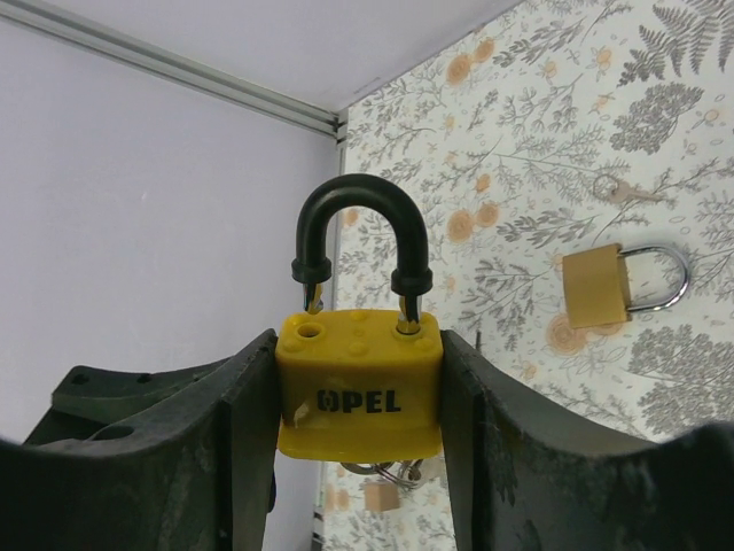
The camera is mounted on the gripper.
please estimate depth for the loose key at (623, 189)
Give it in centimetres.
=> 43.4 centimetres
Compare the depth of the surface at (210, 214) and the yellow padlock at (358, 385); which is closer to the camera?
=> the yellow padlock at (358, 385)
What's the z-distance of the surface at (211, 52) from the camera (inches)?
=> 27.5 inches
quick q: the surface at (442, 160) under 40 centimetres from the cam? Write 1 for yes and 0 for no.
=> 0
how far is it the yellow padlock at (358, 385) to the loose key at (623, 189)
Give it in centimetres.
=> 39.5 centimetres
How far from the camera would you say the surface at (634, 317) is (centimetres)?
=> 41.2 centimetres
